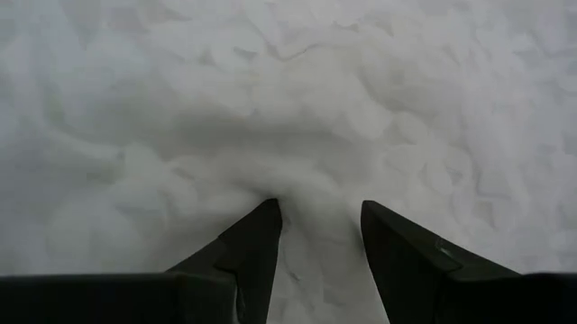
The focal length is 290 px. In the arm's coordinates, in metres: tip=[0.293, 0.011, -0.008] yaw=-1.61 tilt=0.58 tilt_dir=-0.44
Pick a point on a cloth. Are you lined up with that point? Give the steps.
Cloth: pixel (321, 216)
Going straight down, the gripper lands at: (318, 215)
Offset right in the picture ≈ 0.000 m
Offset up in the picture ≈ 0.000 m
Picture right, in the arm's axes = (cos(yaw), sin(yaw)) = (cos(-1.61), sin(-1.61)) = (-0.039, -0.999)
Picture up, in the arm's axes = (-sin(yaw), cos(yaw)) = (0.999, -0.039)
Move = offset right * picture right + offset up * picture up = 0.000 * (-0.039, -0.999) + 0.000 * (0.999, -0.039) = (0.000, 0.000) m
Target = tip + move = (0.293, 0.011) + (0.000, 0.000) = (0.293, 0.011) m
Distance to move = sqrt(0.000^2 + 0.000^2) = 0.000 m
Lined up (within 0.02 m)? 0.000 < 0.02, so yes
